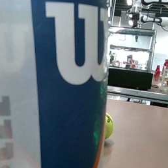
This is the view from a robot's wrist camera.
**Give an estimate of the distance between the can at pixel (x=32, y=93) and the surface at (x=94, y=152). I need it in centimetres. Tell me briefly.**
Close to 3.4cm.

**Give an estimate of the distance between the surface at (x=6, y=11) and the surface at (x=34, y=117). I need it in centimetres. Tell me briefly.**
Close to 3.4cm.

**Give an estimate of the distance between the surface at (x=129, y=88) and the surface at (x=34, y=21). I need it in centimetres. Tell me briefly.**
Close to 175.8cm.

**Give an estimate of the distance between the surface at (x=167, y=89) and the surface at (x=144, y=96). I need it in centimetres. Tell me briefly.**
Close to 32.7cm.

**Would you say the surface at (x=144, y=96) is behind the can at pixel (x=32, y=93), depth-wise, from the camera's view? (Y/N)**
Y

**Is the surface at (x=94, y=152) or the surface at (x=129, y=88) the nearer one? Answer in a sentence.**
The nearer one is the surface at (x=94, y=152).

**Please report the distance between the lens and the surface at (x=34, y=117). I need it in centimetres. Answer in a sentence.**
It's roughly 8.1cm from the lens.

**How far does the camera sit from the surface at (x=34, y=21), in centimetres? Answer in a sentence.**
It's about 7.6cm away.

